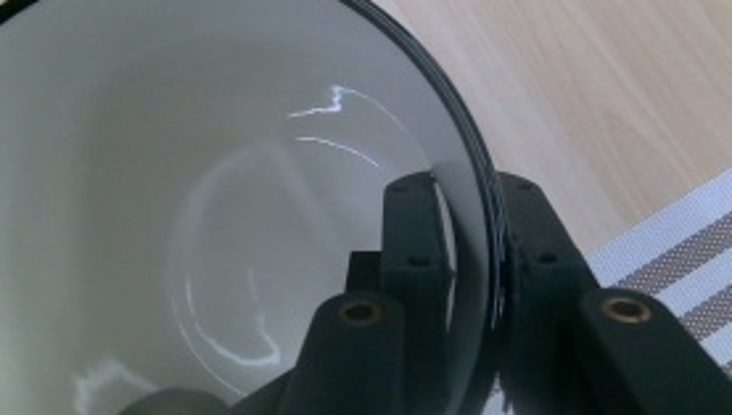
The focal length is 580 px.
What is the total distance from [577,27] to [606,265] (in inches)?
3.93

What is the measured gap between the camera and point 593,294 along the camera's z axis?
0.235 ft

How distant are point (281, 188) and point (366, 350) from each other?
0.358 ft

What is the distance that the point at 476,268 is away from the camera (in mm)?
87

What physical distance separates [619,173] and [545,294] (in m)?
0.166

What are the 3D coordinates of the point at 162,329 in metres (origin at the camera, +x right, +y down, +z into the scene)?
(-0.057, 0.034, 0.167)

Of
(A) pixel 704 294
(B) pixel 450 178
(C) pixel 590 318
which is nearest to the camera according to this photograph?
(C) pixel 590 318

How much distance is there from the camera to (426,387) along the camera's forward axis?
77 mm

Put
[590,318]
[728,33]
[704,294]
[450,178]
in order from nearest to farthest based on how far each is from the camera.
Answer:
[590,318] < [450,178] < [704,294] < [728,33]

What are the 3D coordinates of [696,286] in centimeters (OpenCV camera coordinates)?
(12.6, 3.0, 21.0)

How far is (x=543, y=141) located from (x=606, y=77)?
0.039m

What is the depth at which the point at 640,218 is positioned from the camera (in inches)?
8.54

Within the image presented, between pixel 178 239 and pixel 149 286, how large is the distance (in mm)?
15

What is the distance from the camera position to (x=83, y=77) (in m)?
0.111

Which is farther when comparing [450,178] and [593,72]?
[593,72]

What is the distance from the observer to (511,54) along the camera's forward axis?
0.760 ft

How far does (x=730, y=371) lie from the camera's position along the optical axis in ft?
0.670

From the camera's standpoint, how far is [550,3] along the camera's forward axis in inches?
9.27

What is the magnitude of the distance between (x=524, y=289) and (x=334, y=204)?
0.099 metres

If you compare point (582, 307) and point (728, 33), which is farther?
point (728, 33)

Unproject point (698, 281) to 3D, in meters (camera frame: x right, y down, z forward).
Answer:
(0.127, 0.028, 0.211)

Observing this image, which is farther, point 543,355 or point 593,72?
point 593,72

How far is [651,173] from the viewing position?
0.220 m
